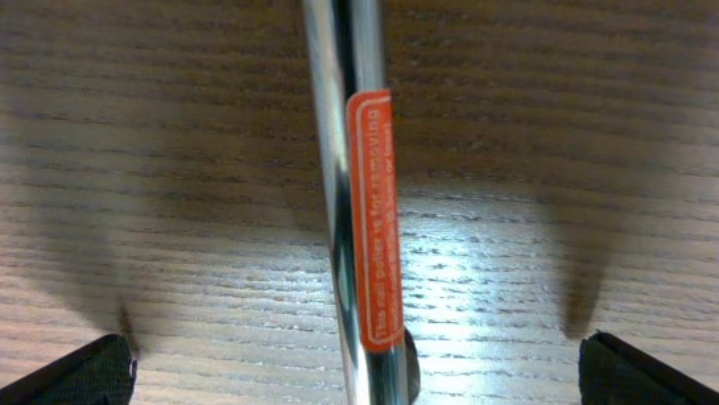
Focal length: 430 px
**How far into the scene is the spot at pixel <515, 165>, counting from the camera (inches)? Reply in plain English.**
About 3.2 inches from the camera.

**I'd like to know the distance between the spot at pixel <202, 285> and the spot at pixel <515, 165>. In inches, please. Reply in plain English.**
Approximately 2.8 inches.

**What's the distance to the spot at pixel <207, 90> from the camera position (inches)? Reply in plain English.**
The spot at pixel <207, 90> sits about 3.0 inches away.

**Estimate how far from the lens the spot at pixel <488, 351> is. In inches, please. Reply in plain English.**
It's 4.0 inches away.

